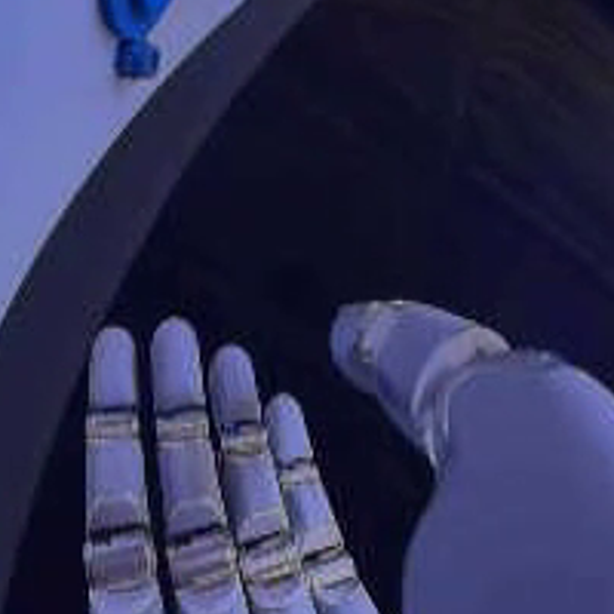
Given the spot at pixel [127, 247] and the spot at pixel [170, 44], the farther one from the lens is the spot at pixel [127, 247].
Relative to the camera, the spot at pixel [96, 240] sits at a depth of 29.1 centimetres.
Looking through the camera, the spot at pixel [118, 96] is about 24.9 centimetres away.
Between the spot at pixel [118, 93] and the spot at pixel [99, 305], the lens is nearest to the spot at pixel [118, 93].
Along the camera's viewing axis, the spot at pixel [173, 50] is 28.9 centimetres out.
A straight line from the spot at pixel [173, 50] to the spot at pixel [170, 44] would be 0.6 centimetres long.
